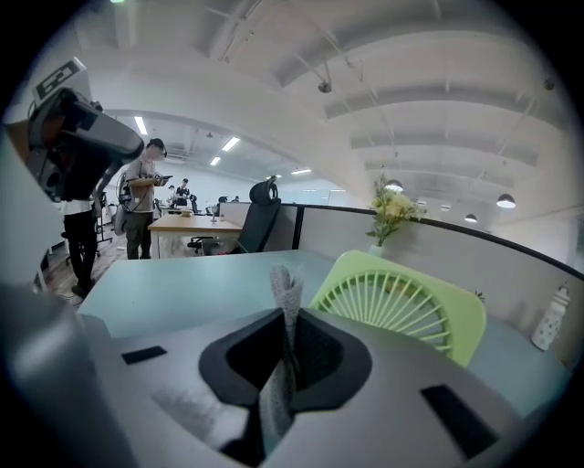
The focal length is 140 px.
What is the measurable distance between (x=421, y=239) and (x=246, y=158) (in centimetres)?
539.4

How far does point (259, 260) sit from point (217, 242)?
0.71m

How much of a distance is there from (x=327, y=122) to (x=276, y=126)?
1.59m

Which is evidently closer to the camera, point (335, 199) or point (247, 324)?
point (247, 324)

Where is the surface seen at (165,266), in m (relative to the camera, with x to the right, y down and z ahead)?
(-0.345, 0.077, 0.290)

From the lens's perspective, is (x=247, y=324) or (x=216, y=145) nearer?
(x=247, y=324)

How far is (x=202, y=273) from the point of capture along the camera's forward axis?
309 millimetres

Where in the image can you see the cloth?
(285, 292)

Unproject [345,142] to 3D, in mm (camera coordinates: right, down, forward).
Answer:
(1548, -2819, 3427)

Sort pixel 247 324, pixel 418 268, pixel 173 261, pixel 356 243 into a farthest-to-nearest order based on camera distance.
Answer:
pixel 356 243
pixel 418 268
pixel 173 261
pixel 247 324

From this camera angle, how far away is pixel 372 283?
0.10 meters

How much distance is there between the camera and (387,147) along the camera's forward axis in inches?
119.61

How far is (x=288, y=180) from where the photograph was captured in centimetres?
522.8

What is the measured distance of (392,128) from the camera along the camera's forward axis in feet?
7.99

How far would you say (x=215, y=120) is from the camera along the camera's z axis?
1481 millimetres

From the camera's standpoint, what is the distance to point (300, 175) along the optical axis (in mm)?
5149

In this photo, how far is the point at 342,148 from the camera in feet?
11.22

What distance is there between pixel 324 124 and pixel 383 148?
1.90 metres
